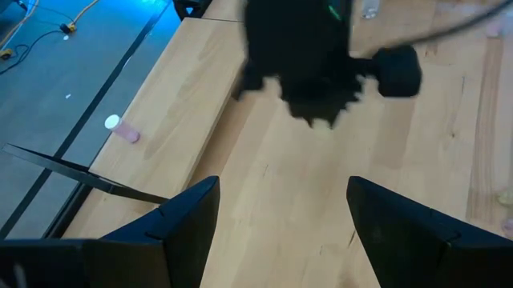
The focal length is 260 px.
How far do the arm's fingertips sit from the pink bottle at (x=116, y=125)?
41.4 centimeters.

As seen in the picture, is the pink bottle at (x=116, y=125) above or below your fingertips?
Above.

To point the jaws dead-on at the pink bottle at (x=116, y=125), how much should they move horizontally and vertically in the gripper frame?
Left by 25.1 centimeters and down by 5.9 centimeters.

